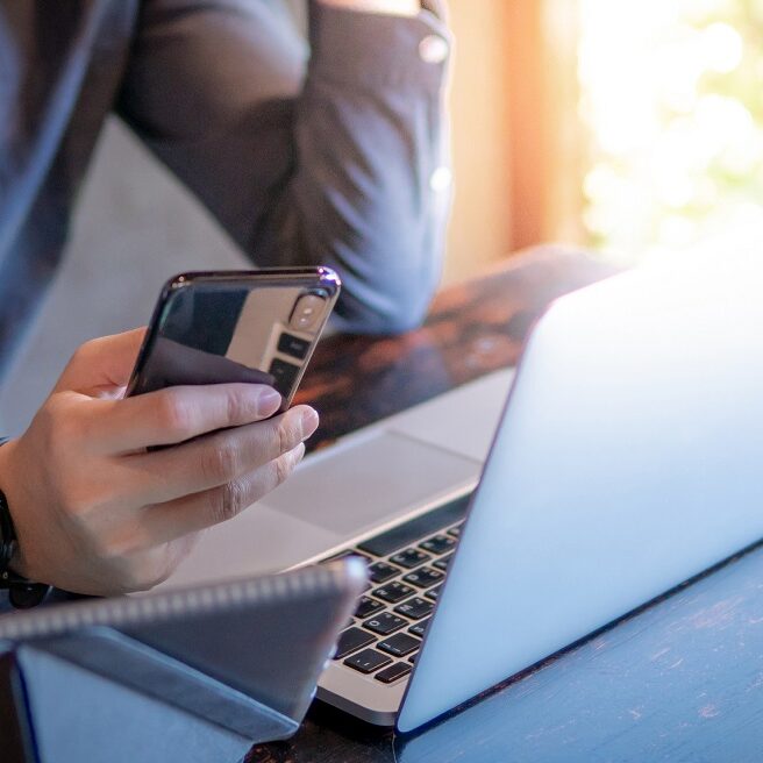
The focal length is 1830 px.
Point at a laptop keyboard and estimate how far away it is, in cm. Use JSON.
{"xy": [399, 592], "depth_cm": 71.1}
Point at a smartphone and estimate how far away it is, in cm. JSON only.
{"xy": [236, 329], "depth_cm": 63.1}
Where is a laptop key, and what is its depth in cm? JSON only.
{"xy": [368, 661], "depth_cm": 66.0}
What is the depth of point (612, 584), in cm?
66.4
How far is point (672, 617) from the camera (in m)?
0.688
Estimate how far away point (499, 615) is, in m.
0.620
